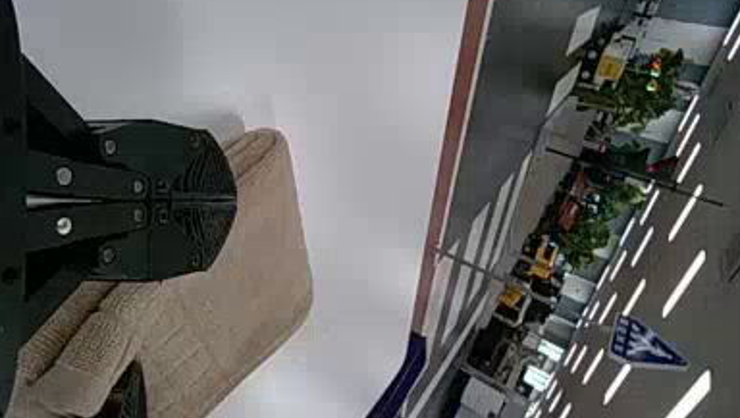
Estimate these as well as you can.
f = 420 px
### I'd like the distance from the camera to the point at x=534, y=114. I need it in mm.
Close to 5520 millimeters.

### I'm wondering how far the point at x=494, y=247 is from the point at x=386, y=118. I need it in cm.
Close to 631.1 centimeters.

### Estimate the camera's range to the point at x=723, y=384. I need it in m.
Roughly 3.930 meters.

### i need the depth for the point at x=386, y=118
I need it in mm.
455 millimeters, roughly.

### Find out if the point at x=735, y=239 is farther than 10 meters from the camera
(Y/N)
N

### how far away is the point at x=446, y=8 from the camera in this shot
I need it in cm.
I'd say 47.4 centimeters.

